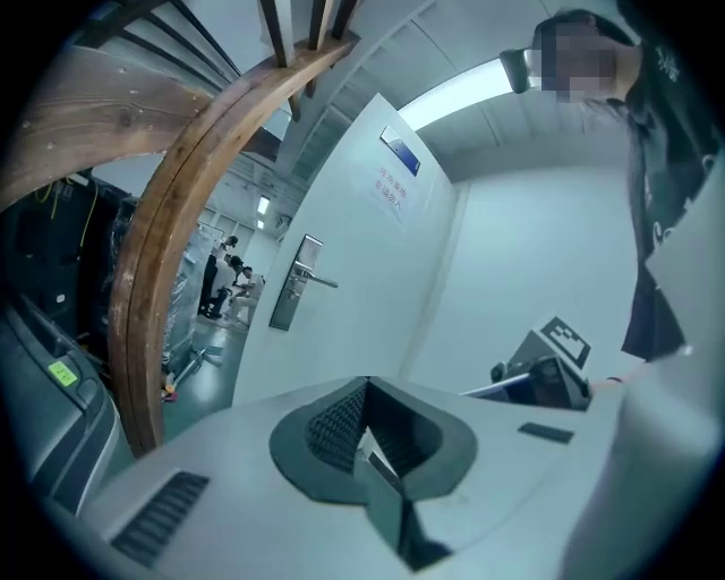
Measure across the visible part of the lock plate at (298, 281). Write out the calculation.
Real span ≈ 33.4 cm
Edge pixels: (287, 330), (322, 242)
Span in pixels = √((322 - 287)² + (330 - 242)²) = 95 px
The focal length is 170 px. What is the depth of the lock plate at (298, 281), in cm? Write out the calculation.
Distance = focal length × real span / span in pixels = 170 × 33.4 / 95 = 59.8 cm
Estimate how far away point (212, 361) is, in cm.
132.4
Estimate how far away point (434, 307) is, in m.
1.024
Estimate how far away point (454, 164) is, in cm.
120.5
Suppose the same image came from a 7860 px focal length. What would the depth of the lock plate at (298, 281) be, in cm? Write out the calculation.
Distance = focal length × real span / span in pixels = 7860 × 33.4 / 95 = 2763.4 cm
